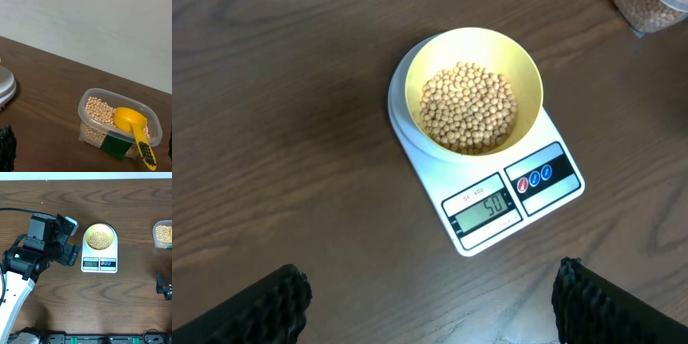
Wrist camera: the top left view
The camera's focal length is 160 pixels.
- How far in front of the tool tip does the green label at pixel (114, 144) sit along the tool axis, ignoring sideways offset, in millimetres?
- 134 mm in the pointing direction.
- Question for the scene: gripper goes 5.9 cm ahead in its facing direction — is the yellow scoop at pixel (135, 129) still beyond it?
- Yes.
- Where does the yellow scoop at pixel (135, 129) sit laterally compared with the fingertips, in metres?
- Looks like 0.077 m to the right.
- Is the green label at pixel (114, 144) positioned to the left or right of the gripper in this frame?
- Right, I think.
